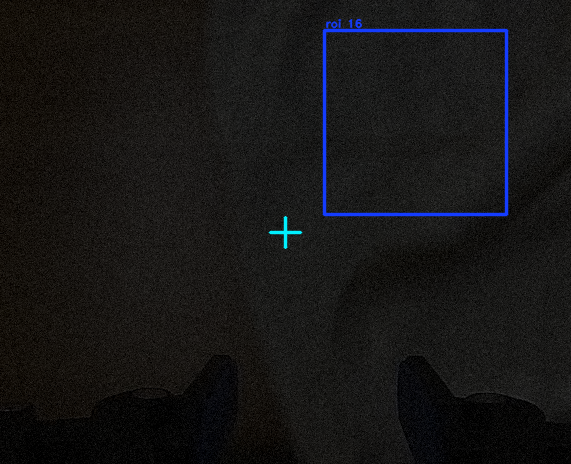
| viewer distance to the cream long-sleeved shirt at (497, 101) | 285 mm |
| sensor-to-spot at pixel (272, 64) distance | 288 mm |
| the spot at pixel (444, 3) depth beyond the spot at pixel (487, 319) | 75 mm |
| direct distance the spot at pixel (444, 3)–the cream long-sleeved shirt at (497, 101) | 67 mm |
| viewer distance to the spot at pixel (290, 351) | 229 mm |
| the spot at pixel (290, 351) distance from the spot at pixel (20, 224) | 122 mm |
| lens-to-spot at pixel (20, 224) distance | 248 mm |
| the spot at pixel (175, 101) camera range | 278 mm |
